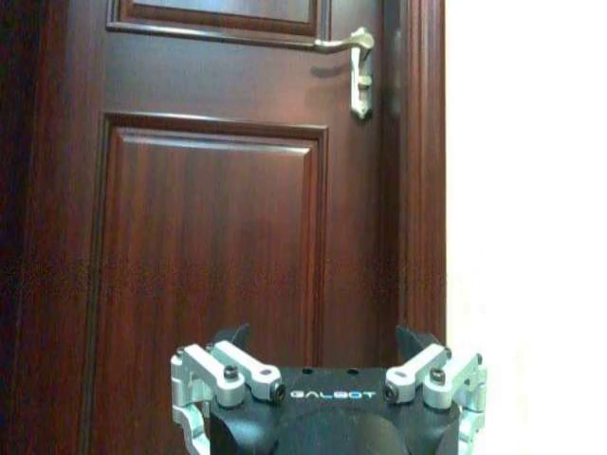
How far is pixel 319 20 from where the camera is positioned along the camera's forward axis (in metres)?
0.639

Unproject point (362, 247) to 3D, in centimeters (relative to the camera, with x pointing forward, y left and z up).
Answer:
(61.4, -10.7, -2.5)

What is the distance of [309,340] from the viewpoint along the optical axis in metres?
0.595

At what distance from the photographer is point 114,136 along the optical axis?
584 mm

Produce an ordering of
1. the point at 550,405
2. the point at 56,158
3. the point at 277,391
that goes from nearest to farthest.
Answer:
the point at 277,391
the point at 550,405
the point at 56,158

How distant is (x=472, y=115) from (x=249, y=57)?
0.434 meters

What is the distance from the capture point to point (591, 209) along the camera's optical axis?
0.560m

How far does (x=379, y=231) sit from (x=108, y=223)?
20.48 inches

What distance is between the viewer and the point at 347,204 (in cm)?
61.8

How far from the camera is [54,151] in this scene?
22.41 inches

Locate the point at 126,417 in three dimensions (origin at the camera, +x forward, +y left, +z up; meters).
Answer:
(0.556, 0.334, -0.256)

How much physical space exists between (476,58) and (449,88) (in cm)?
7.2

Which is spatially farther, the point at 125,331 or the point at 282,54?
the point at 282,54

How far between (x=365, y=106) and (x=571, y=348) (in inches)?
19.50

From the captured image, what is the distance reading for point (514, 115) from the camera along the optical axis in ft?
1.832

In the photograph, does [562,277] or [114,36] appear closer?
[562,277]

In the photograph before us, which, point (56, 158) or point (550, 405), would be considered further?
point (56, 158)

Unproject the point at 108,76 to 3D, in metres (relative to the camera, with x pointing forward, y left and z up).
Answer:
(0.590, 0.390, 0.226)

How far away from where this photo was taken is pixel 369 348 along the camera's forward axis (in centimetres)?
60.3

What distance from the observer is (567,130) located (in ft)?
1.860

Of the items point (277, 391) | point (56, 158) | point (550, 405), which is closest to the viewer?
point (277, 391)

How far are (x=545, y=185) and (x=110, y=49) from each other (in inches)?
33.26

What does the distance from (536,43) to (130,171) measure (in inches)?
31.05
